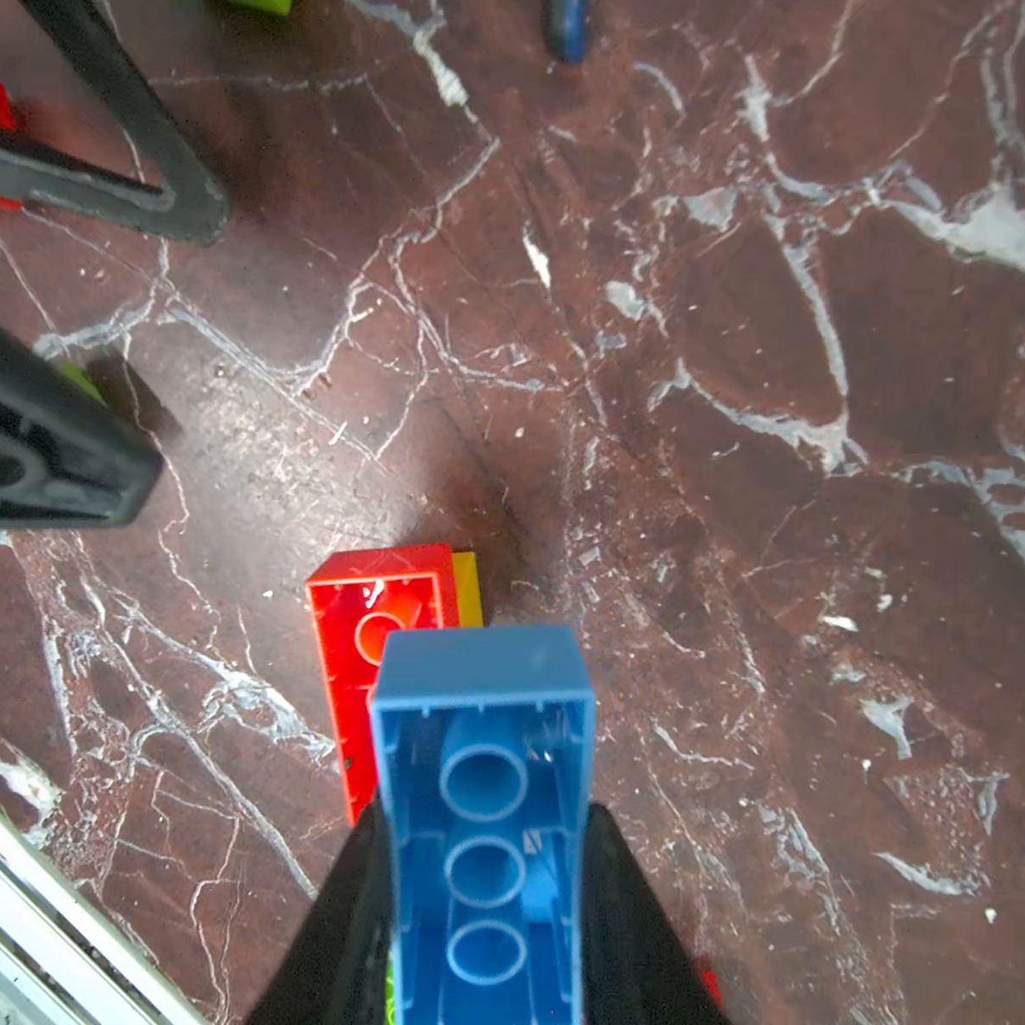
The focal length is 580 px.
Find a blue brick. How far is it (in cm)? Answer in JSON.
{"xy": [482, 702], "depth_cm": 8.1}
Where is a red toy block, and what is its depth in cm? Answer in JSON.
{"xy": [379, 592], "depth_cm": 13.9}
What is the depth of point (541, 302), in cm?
17.2
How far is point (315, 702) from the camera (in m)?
0.212
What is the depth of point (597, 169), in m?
0.162
